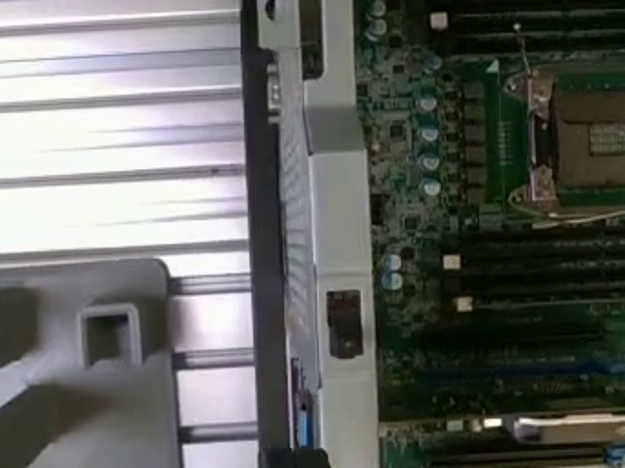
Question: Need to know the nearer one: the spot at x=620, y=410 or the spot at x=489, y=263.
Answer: The spot at x=620, y=410

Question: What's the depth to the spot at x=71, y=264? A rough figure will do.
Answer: Approximately 36cm

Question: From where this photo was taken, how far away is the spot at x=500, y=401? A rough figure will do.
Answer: Approximately 37cm

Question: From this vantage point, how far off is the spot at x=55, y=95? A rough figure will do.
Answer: Approximately 36cm

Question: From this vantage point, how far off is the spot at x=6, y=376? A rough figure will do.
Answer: Approximately 35cm

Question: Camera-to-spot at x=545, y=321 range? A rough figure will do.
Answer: Approximately 37cm

